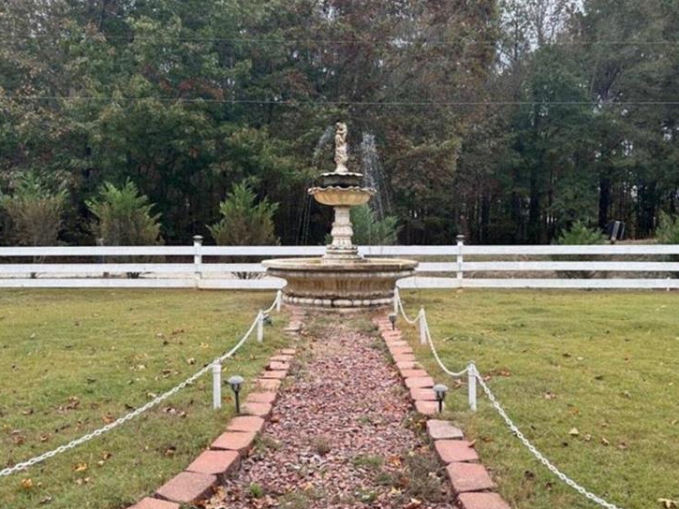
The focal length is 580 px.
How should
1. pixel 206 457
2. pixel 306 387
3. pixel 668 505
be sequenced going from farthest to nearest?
pixel 306 387
pixel 206 457
pixel 668 505

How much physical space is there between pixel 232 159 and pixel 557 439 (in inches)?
650

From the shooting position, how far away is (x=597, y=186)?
26.2 m

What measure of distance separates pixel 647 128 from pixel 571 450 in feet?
83.7

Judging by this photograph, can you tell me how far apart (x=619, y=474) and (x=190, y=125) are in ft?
54.9

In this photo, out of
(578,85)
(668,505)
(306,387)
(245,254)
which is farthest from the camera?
(578,85)

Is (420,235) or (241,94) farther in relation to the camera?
(420,235)

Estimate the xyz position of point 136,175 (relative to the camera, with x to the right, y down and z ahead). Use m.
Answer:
(-6.80, -2.64, 19.80)

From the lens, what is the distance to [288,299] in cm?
872

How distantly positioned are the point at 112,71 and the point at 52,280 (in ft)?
29.9

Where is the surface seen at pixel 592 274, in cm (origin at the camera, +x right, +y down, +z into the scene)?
(599, 48, 1363)

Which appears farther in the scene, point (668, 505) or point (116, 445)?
point (116, 445)

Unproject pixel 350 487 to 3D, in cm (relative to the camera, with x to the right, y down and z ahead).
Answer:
(6, 123, 304)

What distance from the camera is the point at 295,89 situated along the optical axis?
1997cm

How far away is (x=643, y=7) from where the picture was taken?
80.4 ft

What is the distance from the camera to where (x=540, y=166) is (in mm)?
25748

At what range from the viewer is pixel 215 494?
9.65ft

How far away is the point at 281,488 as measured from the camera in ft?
9.99

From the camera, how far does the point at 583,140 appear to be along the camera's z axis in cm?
2448

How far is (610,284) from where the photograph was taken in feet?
36.0

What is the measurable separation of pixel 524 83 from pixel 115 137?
1698cm

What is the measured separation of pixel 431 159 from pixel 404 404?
52.9ft

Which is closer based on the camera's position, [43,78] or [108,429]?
[108,429]
